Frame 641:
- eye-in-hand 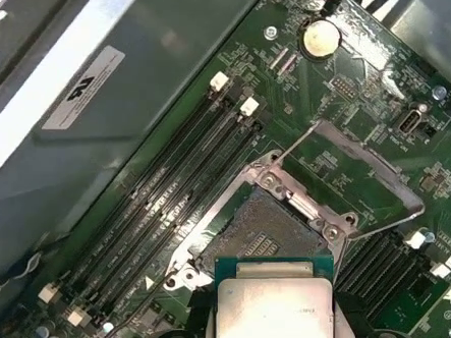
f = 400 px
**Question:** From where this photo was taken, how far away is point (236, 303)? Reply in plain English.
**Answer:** Roughly 145 mm.

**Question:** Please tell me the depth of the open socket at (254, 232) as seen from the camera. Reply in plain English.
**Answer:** 231 mm from the camera.

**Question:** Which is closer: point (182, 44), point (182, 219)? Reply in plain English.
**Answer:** Point (182, 44) is closer.

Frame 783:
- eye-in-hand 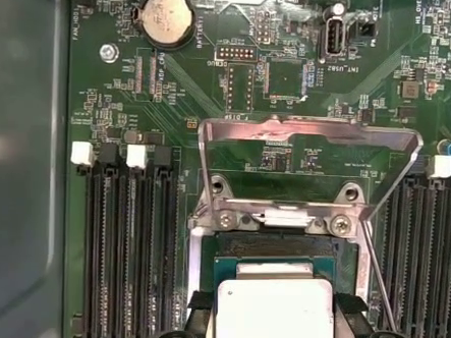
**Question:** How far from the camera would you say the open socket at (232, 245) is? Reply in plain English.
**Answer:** Approximately 161 mm.

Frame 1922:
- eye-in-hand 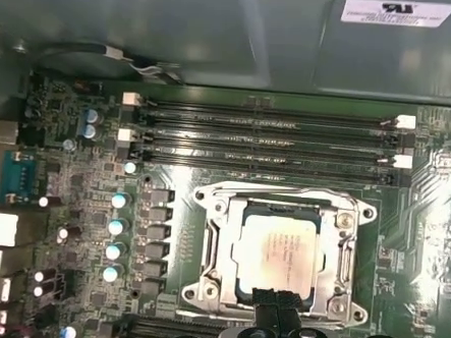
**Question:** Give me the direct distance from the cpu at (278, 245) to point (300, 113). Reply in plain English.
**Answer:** Best guess: 75 mm.

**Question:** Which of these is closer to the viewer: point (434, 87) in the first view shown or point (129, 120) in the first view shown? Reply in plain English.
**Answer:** Point (129, 120) in the first view shown sits closer.

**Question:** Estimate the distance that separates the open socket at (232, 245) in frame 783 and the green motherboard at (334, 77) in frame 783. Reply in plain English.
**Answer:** Roughly 80 mm in a straight line.

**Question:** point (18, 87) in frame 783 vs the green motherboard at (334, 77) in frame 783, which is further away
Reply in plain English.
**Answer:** The green motherboard at (334, 77) in frame 783, I'd say.

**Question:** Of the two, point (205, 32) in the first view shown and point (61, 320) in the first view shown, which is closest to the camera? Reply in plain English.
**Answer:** Should be point (205, 32) in the first view shown.

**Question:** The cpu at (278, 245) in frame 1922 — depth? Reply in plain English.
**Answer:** 220 mm.

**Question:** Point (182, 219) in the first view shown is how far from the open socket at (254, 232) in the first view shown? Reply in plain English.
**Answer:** About 42 mm apart.

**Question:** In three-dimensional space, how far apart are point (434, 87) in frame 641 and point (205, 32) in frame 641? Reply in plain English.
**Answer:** roughly 134 mm

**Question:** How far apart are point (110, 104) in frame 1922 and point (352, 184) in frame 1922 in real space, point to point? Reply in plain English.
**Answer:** Roughly 150 mm.

